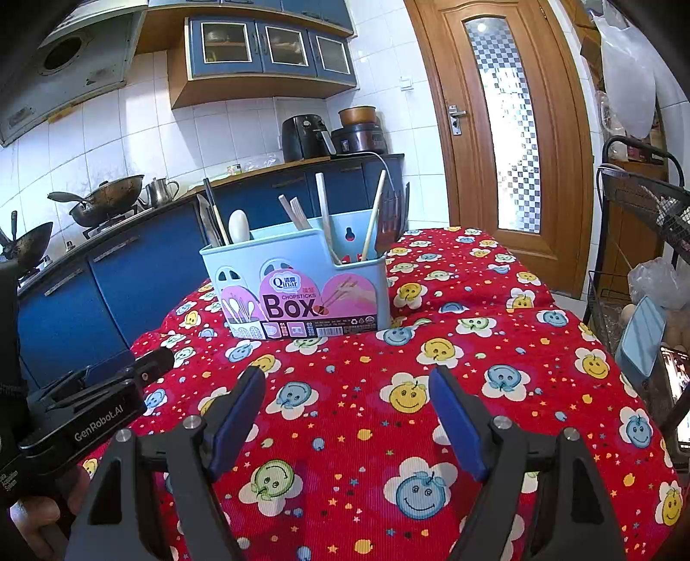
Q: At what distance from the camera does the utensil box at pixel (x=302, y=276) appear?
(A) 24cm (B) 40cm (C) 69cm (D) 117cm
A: (A)
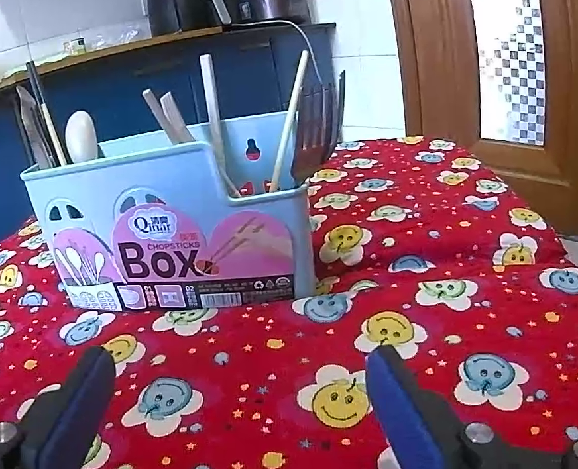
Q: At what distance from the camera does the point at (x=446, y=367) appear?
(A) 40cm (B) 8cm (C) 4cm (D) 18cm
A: (D)
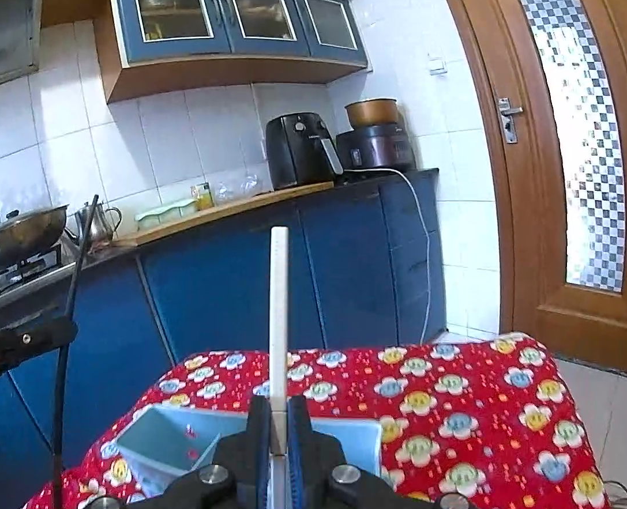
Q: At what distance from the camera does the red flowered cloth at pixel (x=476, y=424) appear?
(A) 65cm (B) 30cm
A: (B)
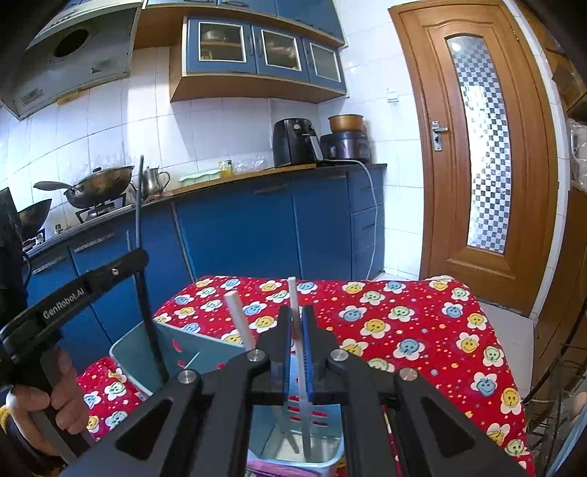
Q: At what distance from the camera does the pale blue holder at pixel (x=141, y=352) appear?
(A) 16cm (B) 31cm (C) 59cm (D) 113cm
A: (A)
